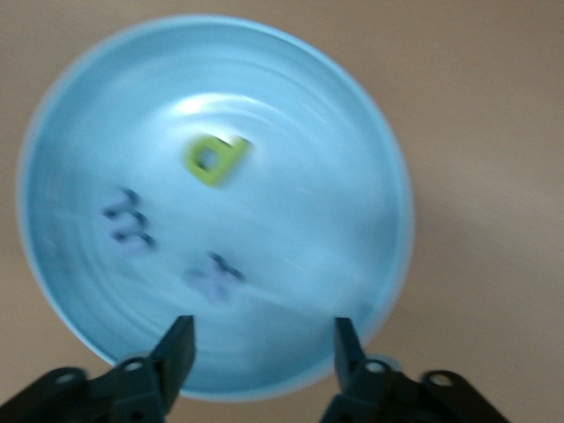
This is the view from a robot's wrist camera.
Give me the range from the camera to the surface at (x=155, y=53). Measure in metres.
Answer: 0.17 m
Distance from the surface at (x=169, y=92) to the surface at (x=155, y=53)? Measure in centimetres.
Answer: 2 cm
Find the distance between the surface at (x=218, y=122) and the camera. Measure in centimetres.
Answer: 18 cm
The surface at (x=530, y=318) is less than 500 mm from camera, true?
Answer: yes
